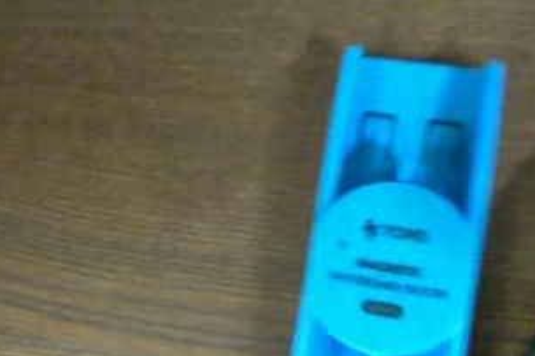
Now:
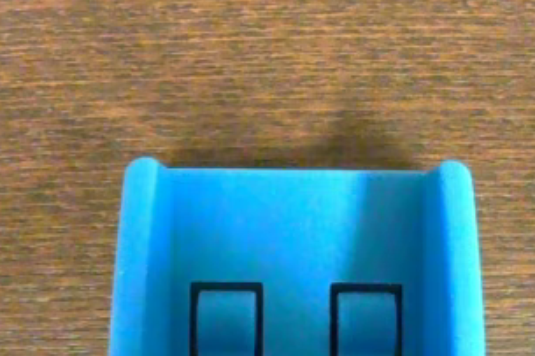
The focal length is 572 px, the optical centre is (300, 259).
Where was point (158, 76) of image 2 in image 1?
[354, 16]
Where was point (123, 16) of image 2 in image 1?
out of view
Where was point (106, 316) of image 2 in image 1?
[313, 129]
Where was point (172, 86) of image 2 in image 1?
[360, 22]
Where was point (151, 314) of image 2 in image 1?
[347, 111]
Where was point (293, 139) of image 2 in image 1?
[416, 52]
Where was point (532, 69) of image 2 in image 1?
out of view
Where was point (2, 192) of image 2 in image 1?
[271, 66]
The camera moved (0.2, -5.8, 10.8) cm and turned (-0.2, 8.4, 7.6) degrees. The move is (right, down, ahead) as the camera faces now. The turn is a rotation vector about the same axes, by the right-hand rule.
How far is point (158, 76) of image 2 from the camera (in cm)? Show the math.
In image 1: (354, 16)
Lens distortion: small
Without the rotation = (354, 16) rotated by (0.2, -8.4, -7.6) degrees = (237, 14)
Disparity in x = 237 - 158 = 79 px
Pixels from centre = 237 - 300 = -63 px
Depth = (focal length * move right - pixels from centre * move ahead) / disparity = (572 * 0.2 - (-63) * 10.8) / 79 = (114.4 - (-680.4)) / 79 = 794.8 / 79 = 10.1 cm
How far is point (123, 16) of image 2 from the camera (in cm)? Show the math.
In image 1: out of view, so can't triangulate
Depth by eye ≈ 10.6 cm
